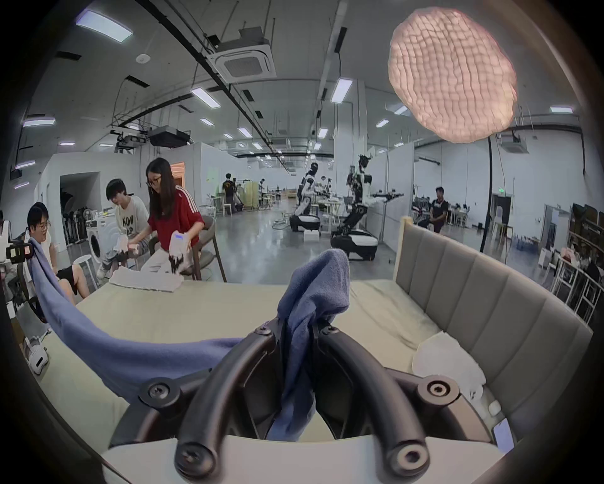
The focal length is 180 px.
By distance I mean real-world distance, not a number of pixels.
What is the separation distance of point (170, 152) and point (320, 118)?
6.015 metres

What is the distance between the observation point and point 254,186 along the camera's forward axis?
21.614 ft

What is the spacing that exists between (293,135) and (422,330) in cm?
836.3

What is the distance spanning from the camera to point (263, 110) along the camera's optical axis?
224.70 inches

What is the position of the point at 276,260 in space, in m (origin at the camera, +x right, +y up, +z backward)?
(-0.380, -0.264, -2.588)

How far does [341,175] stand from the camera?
5374 mm

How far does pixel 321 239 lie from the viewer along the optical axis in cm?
345.3

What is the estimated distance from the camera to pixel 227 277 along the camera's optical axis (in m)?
2.020

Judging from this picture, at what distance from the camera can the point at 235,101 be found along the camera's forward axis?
12.088ft

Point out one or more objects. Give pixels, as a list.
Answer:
- grey padded headboard (490, 301)
- shirt (313, 294)
- white bag (447, 360)

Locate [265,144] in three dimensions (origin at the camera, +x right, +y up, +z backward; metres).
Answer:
(-1.546, 4.133, -6.727)

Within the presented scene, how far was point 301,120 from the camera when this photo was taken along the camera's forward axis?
6.347 m

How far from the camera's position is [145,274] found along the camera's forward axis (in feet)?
2.954

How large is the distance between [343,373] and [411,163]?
2.705 meters

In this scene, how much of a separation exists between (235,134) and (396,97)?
6.554 metres

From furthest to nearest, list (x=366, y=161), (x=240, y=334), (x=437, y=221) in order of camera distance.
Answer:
(x=437, y=221), (x=366, y=161), (x=240, y=334)

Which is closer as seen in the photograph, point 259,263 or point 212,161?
point 259,263

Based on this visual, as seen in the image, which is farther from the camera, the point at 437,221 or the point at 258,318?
the point at 437,221
